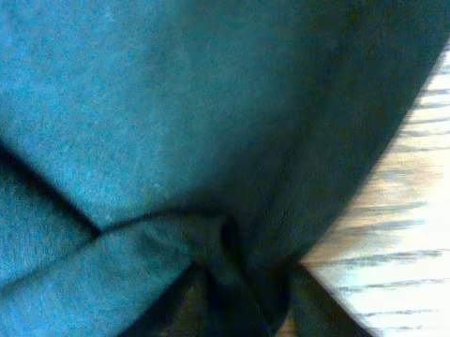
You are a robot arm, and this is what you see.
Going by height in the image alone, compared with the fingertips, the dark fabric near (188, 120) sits higher.
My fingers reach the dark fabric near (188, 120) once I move 1.4 cm left, 5.1 cm up and 0.1 cm forward.
